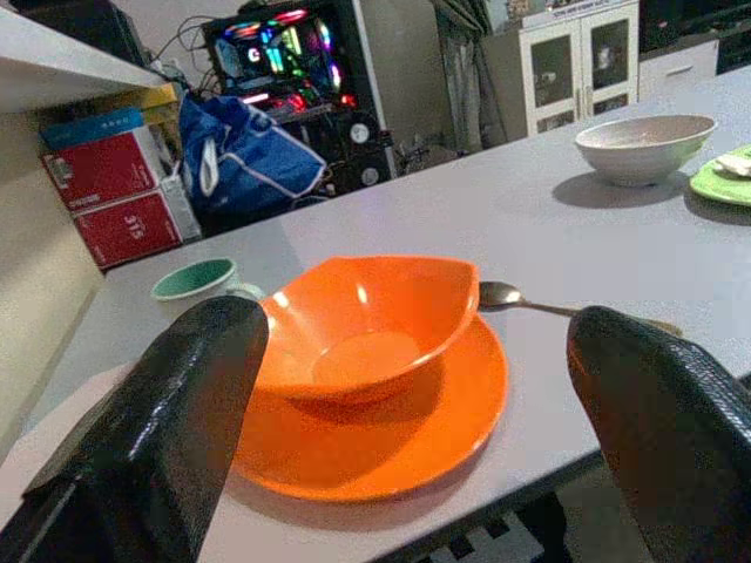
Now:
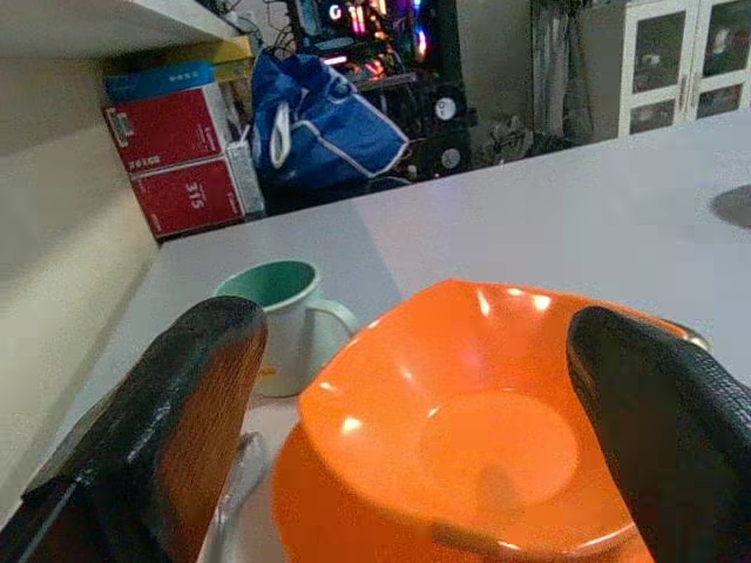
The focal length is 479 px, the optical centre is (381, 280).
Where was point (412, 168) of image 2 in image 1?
[330, 186]
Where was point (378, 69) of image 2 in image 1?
[299, 103]
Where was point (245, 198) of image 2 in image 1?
[182, 226]
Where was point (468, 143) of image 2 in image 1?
[385, 162]
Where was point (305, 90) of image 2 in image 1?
[228, 127]
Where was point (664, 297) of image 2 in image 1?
[509, 258]
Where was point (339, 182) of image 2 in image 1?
[267, 204]
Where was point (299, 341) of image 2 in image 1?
hidden
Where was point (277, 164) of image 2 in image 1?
[208, 193]
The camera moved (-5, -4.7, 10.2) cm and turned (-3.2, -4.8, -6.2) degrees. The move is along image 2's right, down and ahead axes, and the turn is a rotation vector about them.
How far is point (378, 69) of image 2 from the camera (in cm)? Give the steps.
In image 1: (299, 103)
Lens distortion: small
Corrected for the turn = (299, 103) rotated by (3.2, 4.8, 6.2) degrees = (360, 68)
Disparity in x = 360 - 378 = -18 px
Pixels from centre = 360 - 381 = -21 px
Depth = (focal length * move right - pixels from centre * move ahead) / disparity = (479 * (-5) - (-21) * 10.2) / (-18) = (-2395 - (-214.2)) / (-18) = -2180.8 / (-18) = 121.2 cm
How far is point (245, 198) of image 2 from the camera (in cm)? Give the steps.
In image 1: (182, 226)
Lens distortion: small
Corrected for the turn = (182, 226) rotated by (3.2, 4.8, 6.2) degrees = (234, 182)
Disparity in y = 182 - 198 = -16 px
Pixels from centre = 182 - 280 = -98 px
Depth = (focal length * move down - pixels from centre * move ahead) / disparity = (479 * (-4.7) - (-98) * 10.2) / (-16) = (-2251.3 - (-999.6)) / (-16) = -1251.7 / (-16) = 78.2 cm
